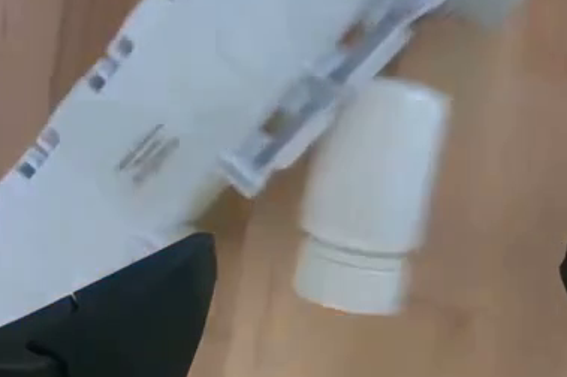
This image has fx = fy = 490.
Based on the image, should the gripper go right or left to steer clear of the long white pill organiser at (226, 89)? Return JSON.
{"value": "right"}
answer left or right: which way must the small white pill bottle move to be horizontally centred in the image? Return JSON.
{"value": "left"}
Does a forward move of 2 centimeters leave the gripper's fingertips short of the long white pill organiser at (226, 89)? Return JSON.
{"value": true}
